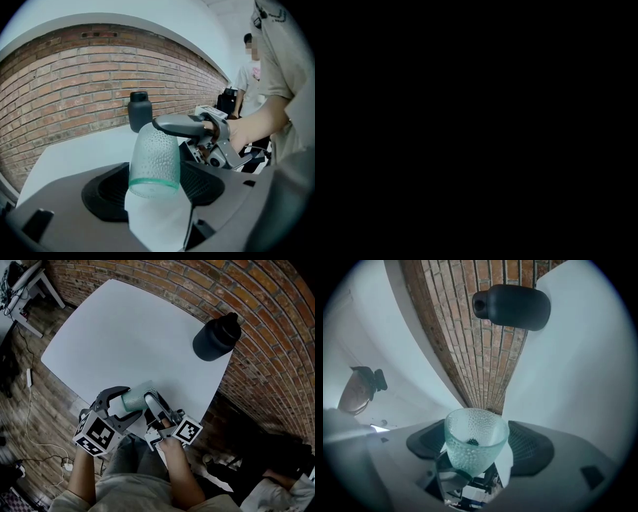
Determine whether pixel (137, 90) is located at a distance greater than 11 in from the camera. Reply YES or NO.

YES

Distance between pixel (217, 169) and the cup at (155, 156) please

2.4 in

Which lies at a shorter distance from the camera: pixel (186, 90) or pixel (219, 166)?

pixel (219, 166)

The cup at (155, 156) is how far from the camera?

3.2 in

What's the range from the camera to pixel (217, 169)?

2.1 in

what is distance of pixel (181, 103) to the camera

31.5 in

